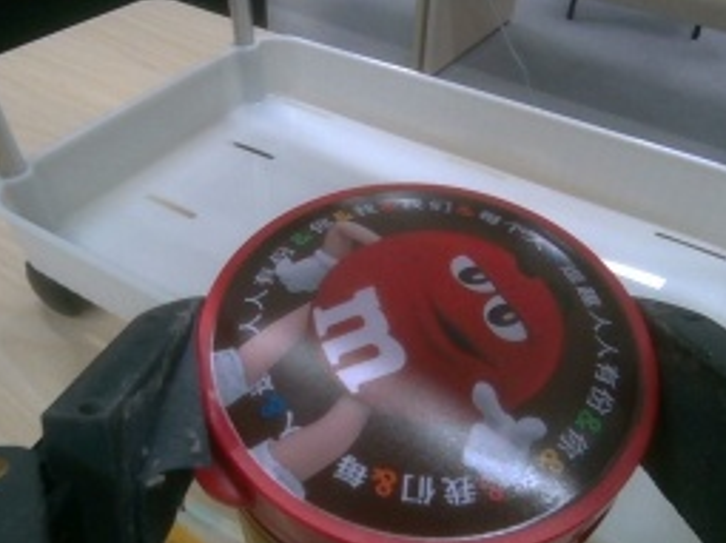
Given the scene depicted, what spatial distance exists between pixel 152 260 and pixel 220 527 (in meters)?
0.136

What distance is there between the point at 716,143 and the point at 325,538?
185.8 cm

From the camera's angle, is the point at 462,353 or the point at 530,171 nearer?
the point at 462,353

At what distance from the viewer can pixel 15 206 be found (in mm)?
275

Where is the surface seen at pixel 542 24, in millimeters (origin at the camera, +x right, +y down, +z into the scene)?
(610, -841, 2131)

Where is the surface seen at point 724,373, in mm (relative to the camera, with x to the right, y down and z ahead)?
(43, 12, 73)

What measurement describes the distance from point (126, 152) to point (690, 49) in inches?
85.78

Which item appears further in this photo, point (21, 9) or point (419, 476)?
point (21, 9)

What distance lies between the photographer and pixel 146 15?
582 mm

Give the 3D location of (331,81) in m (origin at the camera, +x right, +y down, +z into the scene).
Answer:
(-0.019, -0.115, 0.378)

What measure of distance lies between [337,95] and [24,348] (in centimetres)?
22.4

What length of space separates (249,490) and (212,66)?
0.330m

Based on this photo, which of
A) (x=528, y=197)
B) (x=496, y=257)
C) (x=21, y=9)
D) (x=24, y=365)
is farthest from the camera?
(x=21, y=9)

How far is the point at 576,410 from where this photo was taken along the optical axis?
77mm

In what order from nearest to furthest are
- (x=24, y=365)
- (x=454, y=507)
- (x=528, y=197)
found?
(x=454, y=507) < (x=24, y=365) < (x=528, y=197)

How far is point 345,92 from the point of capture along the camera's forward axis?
0.376 meters

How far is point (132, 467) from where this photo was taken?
0.219 feet

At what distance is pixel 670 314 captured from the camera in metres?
0.089

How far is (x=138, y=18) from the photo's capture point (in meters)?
0.578

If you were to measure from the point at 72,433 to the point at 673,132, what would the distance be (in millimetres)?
1860

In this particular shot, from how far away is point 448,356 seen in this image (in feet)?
0.269

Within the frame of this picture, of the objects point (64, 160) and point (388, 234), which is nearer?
point (388, 234)

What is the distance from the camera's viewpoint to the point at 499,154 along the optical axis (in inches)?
13.58
